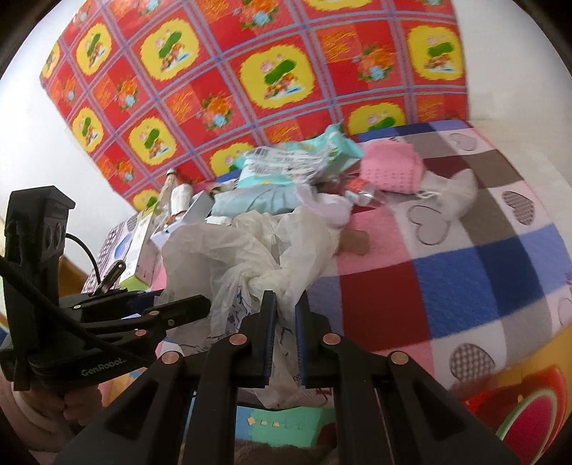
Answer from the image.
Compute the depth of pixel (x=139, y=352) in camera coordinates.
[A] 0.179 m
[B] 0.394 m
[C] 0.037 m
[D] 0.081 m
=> [D]
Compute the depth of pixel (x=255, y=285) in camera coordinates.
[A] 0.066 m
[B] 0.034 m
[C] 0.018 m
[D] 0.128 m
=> [D]
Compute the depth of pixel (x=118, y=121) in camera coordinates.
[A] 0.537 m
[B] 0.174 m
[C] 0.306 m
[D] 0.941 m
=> [C]
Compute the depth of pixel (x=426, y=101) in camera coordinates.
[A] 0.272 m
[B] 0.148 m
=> [A]
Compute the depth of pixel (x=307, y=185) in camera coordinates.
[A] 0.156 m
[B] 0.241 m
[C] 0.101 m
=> [B]
